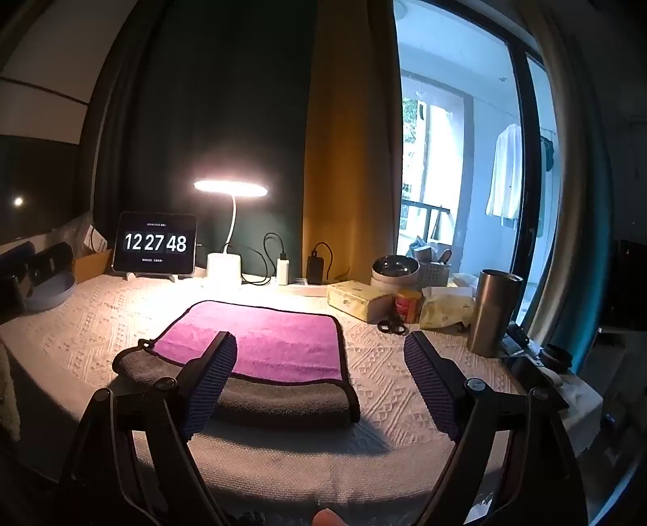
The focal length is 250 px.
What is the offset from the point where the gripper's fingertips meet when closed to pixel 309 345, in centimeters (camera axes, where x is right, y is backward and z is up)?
(-1.8, -26.4, -9.4)

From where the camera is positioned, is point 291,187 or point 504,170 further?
point 504,170

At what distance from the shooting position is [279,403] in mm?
232

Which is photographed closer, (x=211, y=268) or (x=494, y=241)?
(x=211, y=268)

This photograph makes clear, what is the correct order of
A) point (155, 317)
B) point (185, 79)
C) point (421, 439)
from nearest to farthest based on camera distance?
1. point (421, 439)
2. point (155, 317)
3. point (185, 79)

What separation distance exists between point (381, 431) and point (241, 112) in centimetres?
76.1

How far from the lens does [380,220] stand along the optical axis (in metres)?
0.654

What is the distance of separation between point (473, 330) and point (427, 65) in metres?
2.559

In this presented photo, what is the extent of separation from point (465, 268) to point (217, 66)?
255.1 centimetres

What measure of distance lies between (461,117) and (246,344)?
2.740m

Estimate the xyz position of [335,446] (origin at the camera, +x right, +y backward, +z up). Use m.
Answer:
(0.015, -0.203, -0.183)

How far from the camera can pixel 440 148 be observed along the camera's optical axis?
220.8 centimetres

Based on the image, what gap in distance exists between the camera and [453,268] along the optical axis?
7.564 feet

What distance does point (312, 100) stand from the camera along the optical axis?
582mm

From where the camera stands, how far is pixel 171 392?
65 mm

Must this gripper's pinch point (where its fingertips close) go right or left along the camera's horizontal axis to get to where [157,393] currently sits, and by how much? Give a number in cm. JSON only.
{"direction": "left", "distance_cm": 5.6}

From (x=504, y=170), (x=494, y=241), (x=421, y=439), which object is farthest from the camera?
(x=494, y=241)

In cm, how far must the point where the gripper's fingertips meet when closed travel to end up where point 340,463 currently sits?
16.1

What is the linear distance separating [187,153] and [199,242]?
0.274m

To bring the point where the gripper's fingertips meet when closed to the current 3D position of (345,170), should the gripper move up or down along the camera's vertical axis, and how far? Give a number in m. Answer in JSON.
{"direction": "up", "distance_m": 0.283}

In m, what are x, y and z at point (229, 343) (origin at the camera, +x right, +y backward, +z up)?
(-0.041, -0.103, -0.035)

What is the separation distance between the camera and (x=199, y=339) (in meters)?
0.355

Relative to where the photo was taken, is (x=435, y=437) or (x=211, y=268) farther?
(x=211, y=268)

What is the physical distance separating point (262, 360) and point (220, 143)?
58.4 cm

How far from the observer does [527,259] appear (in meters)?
0.841

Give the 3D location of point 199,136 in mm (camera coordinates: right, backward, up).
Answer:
(-350, -595, 373)

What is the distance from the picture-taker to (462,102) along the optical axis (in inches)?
72.63
